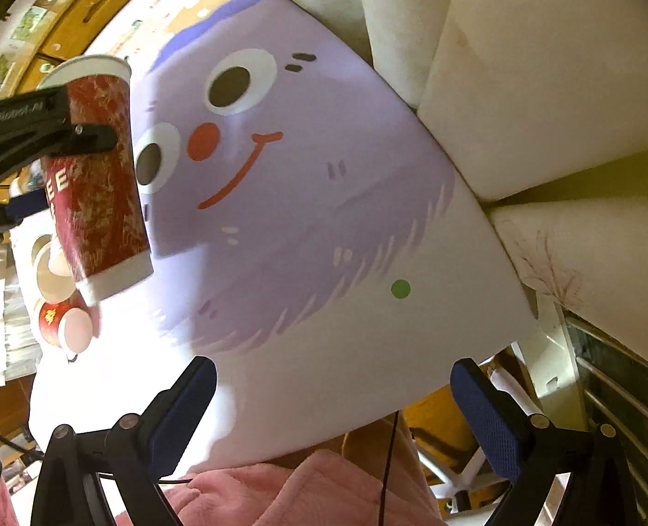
what is distance of the cartoon mat at <322, 206> to the camera
Give it in centimeters. Leave out the unit.
18.5
Is the spot at pixel <511, 253> in front of the spot at pixel <145, 422>, as seen from the camera?
No
The spot at pixel <361, 73> closer than 40 centimetres to the lens?
Yes
In this picture, how far from the camera is the spot at pixel <483, 138> in centimeters? Leave out the unit.
11.4
